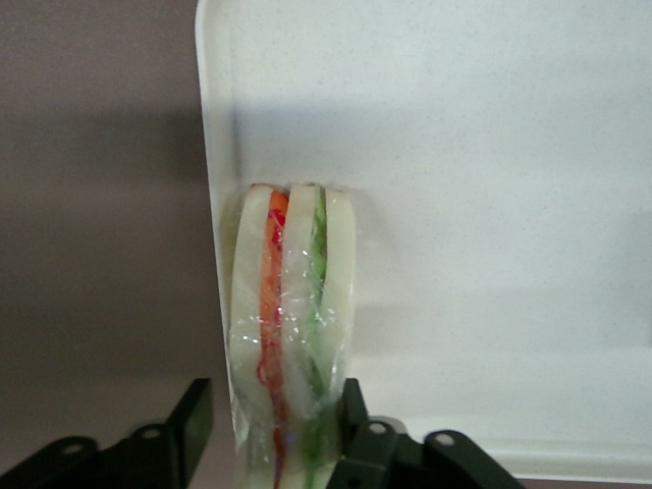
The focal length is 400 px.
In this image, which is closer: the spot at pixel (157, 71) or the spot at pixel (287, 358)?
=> The spot at pixel (287, 358).
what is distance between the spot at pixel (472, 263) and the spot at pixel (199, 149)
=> 14.1 centimetres.
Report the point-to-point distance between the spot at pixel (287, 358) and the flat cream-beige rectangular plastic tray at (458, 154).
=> 11.5 centimetres.
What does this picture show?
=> A plastic-wrapped sandwich with red and green fillings lies at the left side of a white tray, with two black gripper fingers at the bottom of the view.
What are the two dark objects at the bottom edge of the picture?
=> Black gripper fingers
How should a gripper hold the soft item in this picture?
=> Grip it gently from both sides so that it doesn't get squashed.
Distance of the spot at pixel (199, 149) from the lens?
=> 18.1 centimetres.
